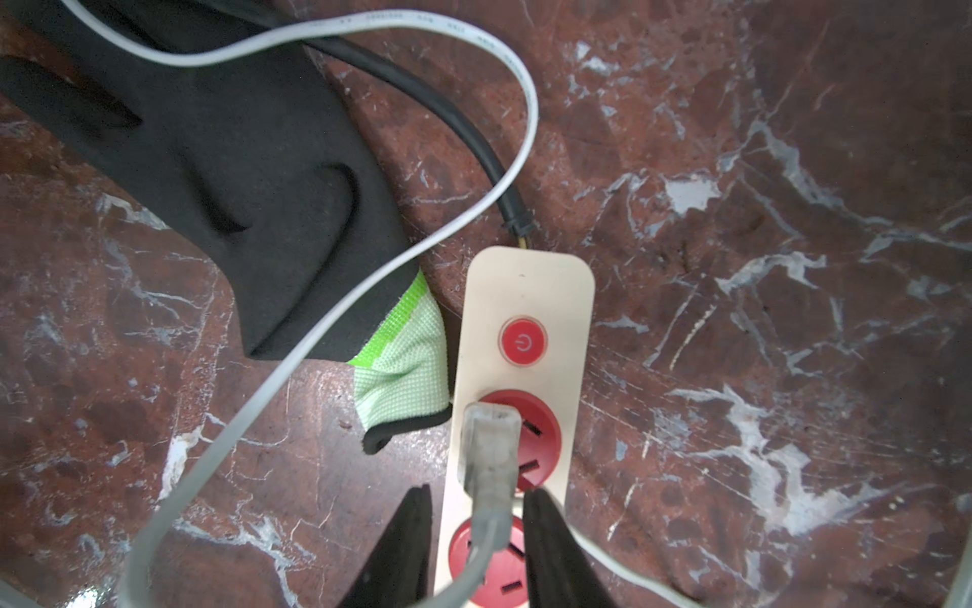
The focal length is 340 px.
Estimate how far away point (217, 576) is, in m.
0.177
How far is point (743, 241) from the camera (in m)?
0.141
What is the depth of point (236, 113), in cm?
14.0
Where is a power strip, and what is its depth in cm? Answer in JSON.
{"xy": [528, 290], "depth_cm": 12.1}
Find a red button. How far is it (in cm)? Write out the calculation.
Pixel: (521, 336)
Opposite edges: (500, 341), (545, 341)
Size in the image = 545 − 500 = 45 px
True size ≈ 1.6 cm
Depth = focal length × true size / size in the image = 340 × 1.6 / 45 = 12.1 cm
